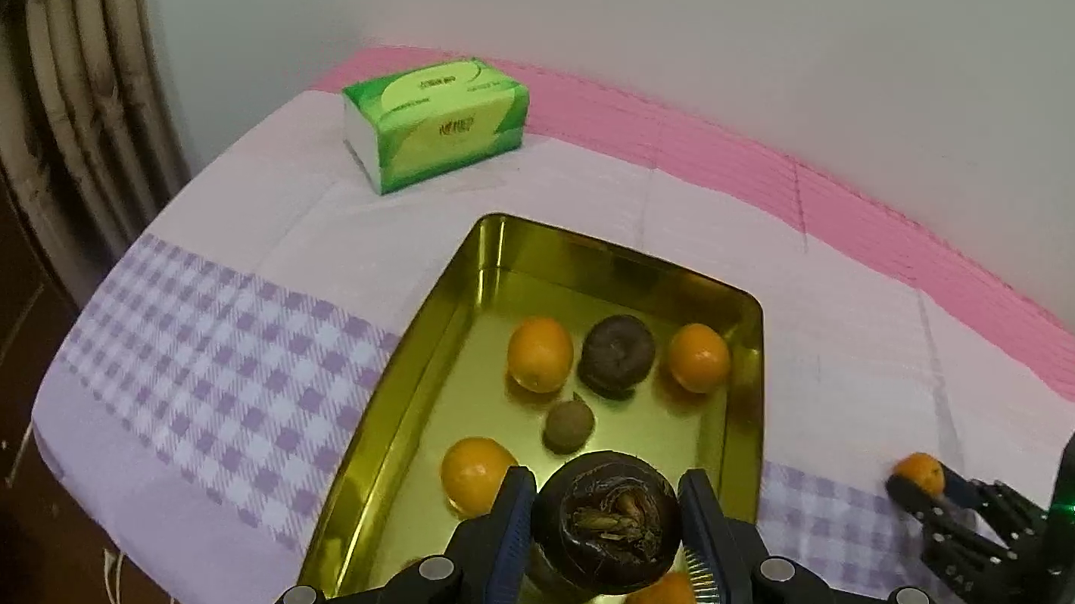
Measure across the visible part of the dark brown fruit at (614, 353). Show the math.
Actual size: about 4.0 cm
Endpoints: (587, 334), (646, 377)
Size in the image = sqrt((646 - 587)^2 + (377 - 334)^2) = 73 px
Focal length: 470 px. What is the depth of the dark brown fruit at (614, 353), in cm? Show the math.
Depth = focal length * actual size / size in the image = 470 * 4.0 / 73 = 25.8 cm
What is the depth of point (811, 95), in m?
0.42
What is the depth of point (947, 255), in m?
0.47
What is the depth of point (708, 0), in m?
0.37
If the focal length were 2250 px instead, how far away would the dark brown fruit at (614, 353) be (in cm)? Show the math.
Depth = focal length * actual size / size in the image = 2250 * 4.0 / 73 = 123.3 cm
